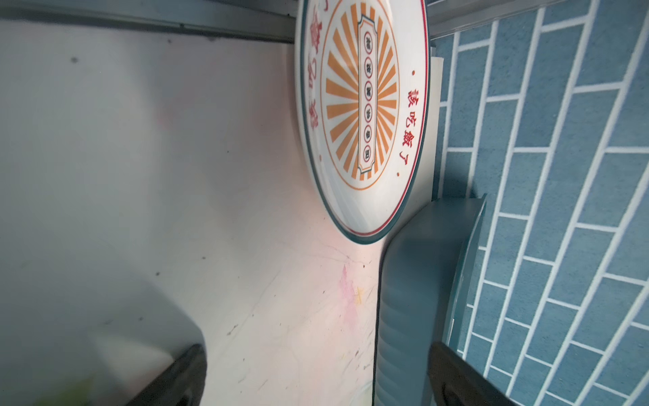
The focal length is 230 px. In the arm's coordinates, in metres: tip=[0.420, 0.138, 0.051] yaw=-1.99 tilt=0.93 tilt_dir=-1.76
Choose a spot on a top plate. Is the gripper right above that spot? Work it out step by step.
Top plate: pixel (361, 49)
Spot straight below the gripper: (255, 316)
Error right in the picture ~ 0.086 m
Error up in the picture ~ 0.131 m
Picture right, in the arm's axes = (cos(yaw), sin(yaw)) = (cos(-1.99), sin(-1.99)) = (-0.407, -0.913)
Picture up, in the arm's axes = (-sin(yaw), cos(yaw)) = (0.913, -0.407)
Move = error right * picture right + error up * picture up = 0.086 * (-0.407, -0.913) + 0.131 * (0.913, -0.407) = (0.085, -0.132) m
Goal = tip + move = (0.420, 0.138) + (0.085, -0.132) = (0.505, 0.006) m
Length of the move = sqrt(0.085**2 + (-0.132)**2) = 0.157 m
Lined up (within 0.02 m)? 0.157 >= 0.02, so no
